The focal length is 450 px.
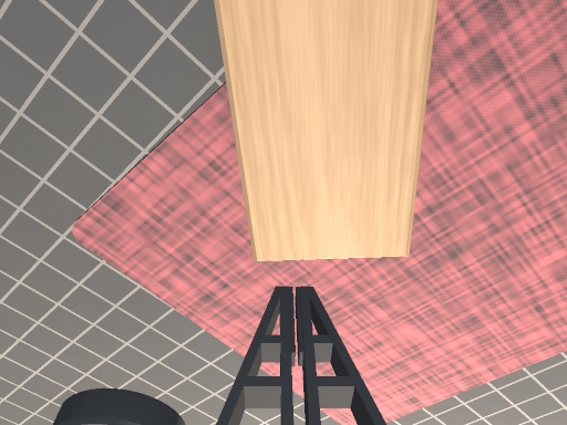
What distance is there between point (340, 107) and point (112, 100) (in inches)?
4.36

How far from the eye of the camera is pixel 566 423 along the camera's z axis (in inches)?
11.99

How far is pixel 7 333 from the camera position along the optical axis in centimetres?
27.0

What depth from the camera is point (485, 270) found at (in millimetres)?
224

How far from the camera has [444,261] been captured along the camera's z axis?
22.1cm

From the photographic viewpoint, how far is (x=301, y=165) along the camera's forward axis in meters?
0.120

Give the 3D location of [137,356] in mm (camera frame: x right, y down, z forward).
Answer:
(-89, 88, 279)

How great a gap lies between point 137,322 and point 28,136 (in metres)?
0.119

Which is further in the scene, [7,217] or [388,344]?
[388,344]

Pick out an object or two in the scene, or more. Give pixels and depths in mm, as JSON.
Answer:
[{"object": "block", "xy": [328, 121], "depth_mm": 112}]

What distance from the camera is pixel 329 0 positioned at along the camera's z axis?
0.316 ft

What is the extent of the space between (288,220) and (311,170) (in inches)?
0.70

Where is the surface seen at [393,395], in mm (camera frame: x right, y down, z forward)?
(70, 116, 288)

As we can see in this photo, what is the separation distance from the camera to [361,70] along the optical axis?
0.105 meters

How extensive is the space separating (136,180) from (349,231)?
110 mm

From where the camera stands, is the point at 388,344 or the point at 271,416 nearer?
the point at 388,344

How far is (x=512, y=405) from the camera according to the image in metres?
0.295

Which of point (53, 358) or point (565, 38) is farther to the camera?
point (53, 358)
